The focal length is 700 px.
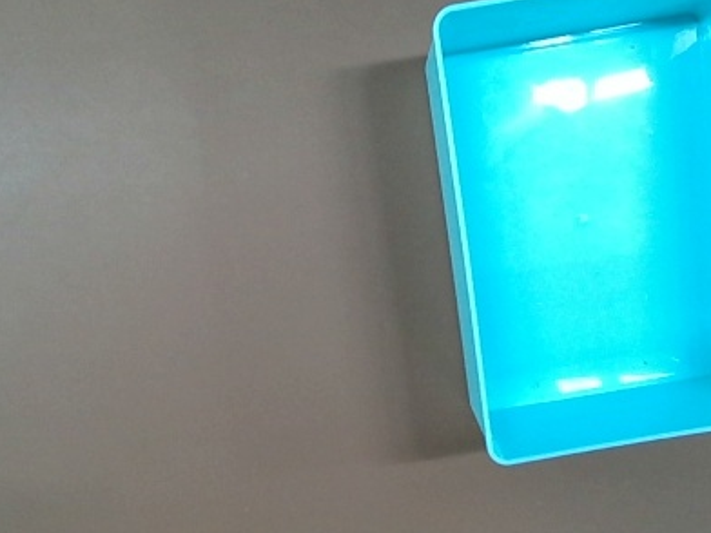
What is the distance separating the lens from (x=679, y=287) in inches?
24.27

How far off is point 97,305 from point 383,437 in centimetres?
27.3

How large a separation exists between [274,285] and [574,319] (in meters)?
0.26

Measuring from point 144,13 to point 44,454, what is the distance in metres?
0.38

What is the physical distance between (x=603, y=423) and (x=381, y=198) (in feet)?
0.83

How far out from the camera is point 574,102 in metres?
0.60

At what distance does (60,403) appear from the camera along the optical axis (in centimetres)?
59.0

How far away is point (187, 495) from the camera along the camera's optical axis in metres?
0.60

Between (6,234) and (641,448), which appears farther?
(641,448)

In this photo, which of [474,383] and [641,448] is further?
[641,448]

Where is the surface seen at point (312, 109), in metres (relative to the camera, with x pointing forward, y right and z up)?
(0.588, -0.036, 0.127)

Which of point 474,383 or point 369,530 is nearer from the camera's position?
point 474,383

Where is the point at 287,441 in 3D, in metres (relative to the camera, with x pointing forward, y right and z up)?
(0.603, -0.060, -0.154)

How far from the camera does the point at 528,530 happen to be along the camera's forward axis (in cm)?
62.1

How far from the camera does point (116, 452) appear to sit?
1.951ft

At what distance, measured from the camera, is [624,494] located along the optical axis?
624mm

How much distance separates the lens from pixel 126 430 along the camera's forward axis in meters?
0.59

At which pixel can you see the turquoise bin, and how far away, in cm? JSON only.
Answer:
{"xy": [626, 205], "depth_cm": 60.9}
